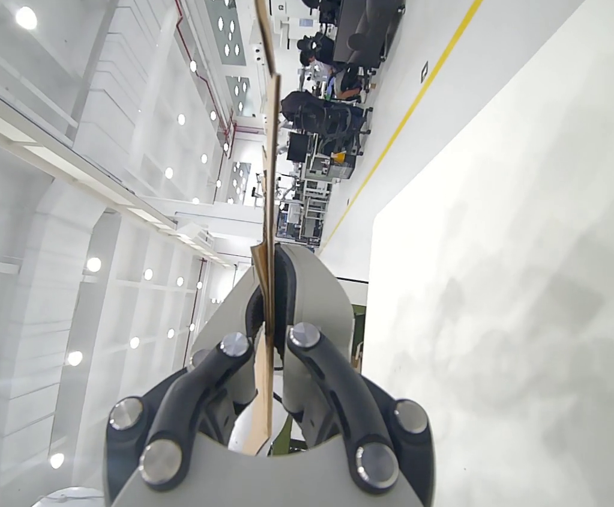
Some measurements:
Q: does the point at [491, 485] sit closer to the lens than the point at [129, 96] does
A: Yes.
Q: does the white table at [536, 260] sit closer to the lens than the point at [182, 78] does
A: Yes.
Q: does the point at [142, 84] sit closer to the lens than the point at [111, 35] does
A: No.
Q: How far off is the point at [57, 333] from whoever took this picture?
A: 3.77 m.
